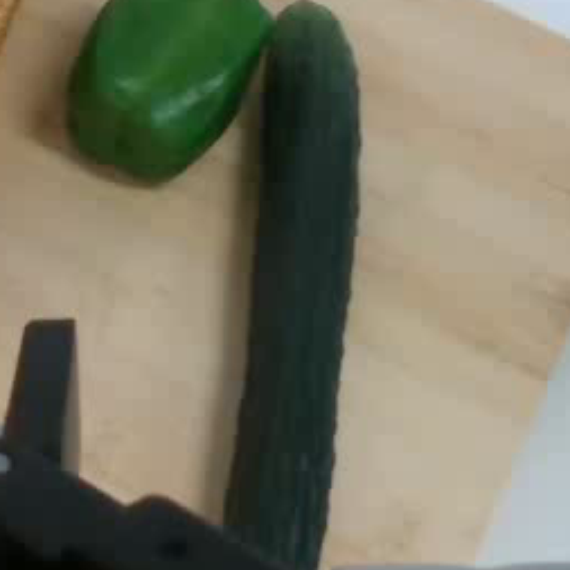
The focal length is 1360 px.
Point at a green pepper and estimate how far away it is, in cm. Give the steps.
Pixel: (167, 59)
Endpoints: (90, 32), (237, 105)
Size in the image = √((237 − 90)² + (105 − 32)²) = 164 px
Physical size ≈ 6.4 cm
Depth = focal length × physical size / size in the image = 1360 × 6.4 / 164 = 53.1 cm
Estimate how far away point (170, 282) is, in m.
0.533
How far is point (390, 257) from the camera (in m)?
0.551
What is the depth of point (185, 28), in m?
0.527
